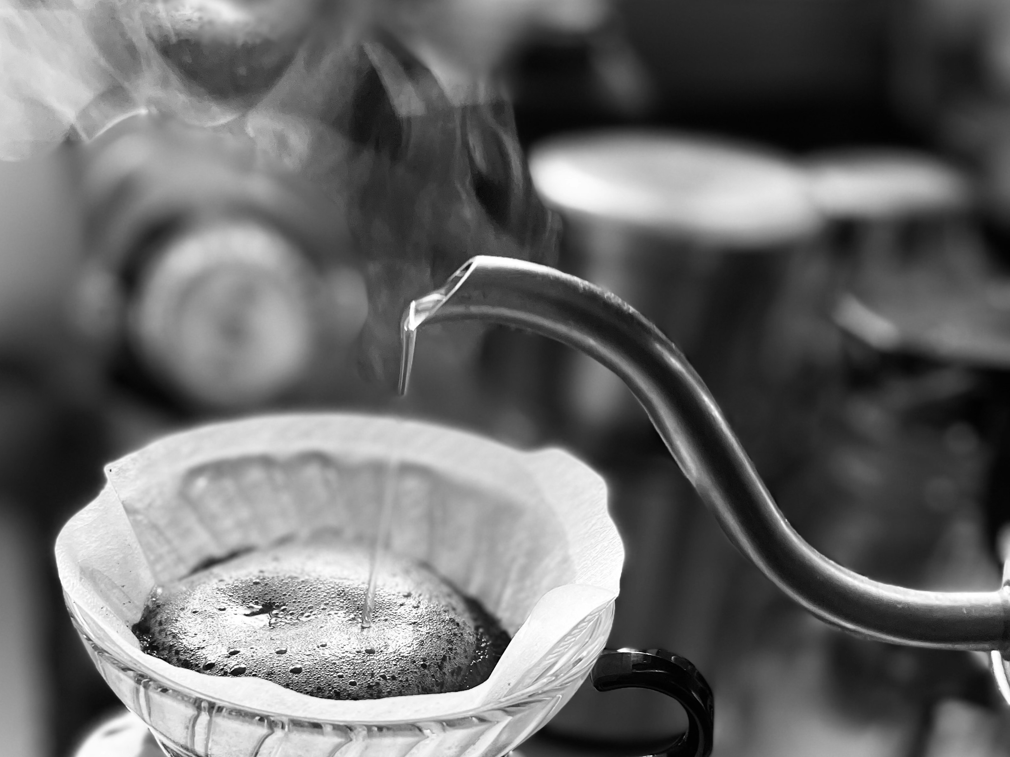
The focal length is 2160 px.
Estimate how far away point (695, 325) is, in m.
0.701
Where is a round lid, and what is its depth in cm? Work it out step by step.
Position in the image: (677, 187)
Opposite edges: (531, 164), (817, 213)
Size in the image = √((817 − 531)² + (213 − 164)²) = 290 px
Physical size ≈ 9.6 cm
Distance = focal length × physical size ÷ size in the image = 2160 × 9.6 ÷ 290 = 71.5 cm
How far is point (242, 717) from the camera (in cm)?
46.1
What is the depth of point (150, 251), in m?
0.770
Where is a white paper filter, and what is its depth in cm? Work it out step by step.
Position in the image: (339, 492)
Opposite edges: (76, 623), (612, 599)
Size in the image = √((612 − 76)² + (623 − 599)²) = 537 px
Physical size ≈ 12.5 cm
Distance = focal length × physical size ÷ size in the image = 2160 × 12.5 ÷ 537 = 50.3 cm
